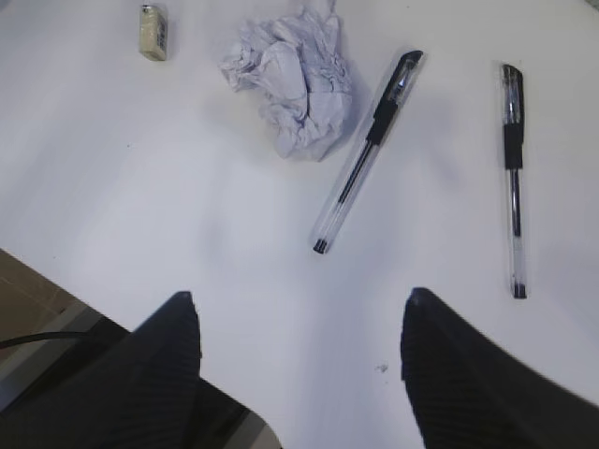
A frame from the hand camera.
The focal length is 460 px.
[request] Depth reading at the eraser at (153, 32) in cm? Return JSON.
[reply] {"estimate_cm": 32}
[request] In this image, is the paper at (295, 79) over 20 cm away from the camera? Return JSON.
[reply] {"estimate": true}
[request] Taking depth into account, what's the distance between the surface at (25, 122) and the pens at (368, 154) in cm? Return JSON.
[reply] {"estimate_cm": 26}
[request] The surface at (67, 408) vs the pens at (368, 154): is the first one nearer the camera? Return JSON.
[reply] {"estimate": true}
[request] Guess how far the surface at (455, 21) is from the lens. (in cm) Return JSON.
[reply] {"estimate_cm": 32}
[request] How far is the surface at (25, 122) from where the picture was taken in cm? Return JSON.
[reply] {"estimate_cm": 35}
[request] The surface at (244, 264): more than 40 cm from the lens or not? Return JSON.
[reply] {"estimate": false}
